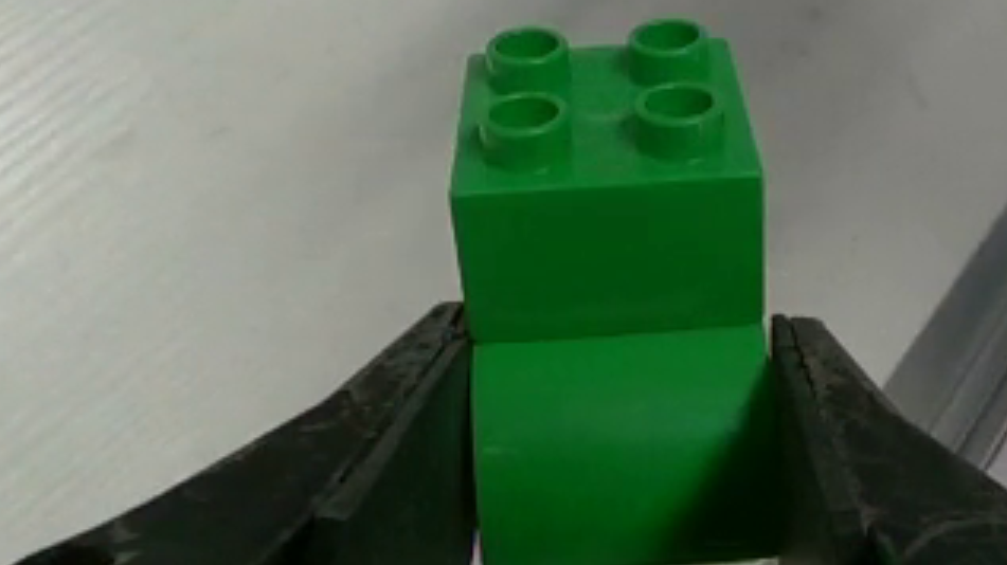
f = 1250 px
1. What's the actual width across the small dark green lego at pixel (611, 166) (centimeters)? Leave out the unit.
3.1
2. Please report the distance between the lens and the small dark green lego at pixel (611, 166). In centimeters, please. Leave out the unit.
12.8
